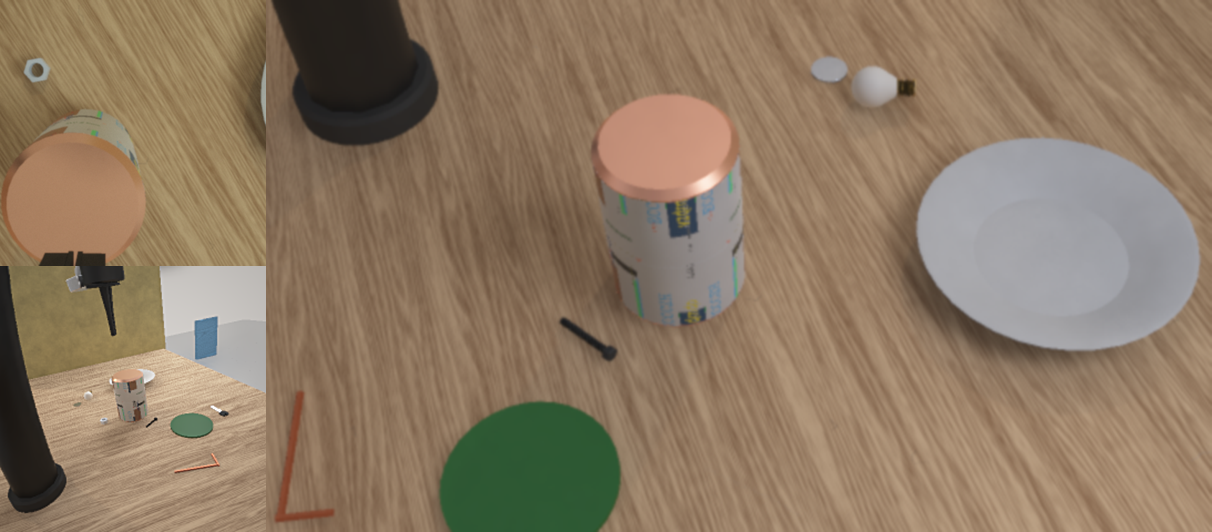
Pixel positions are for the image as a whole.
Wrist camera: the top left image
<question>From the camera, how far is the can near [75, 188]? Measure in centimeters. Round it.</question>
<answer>Somewhere near 19 cm.</answer>
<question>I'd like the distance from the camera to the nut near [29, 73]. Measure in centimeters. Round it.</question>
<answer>28 cm.</answer>
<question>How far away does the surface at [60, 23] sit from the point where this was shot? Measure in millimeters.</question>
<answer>279 mm, roughly.</answer>
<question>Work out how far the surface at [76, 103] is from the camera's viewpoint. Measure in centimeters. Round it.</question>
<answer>About 29 cm.</answer>
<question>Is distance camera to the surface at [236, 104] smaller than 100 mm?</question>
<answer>No</answer>
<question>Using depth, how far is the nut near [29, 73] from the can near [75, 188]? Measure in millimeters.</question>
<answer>roughly 123 mm</answer>
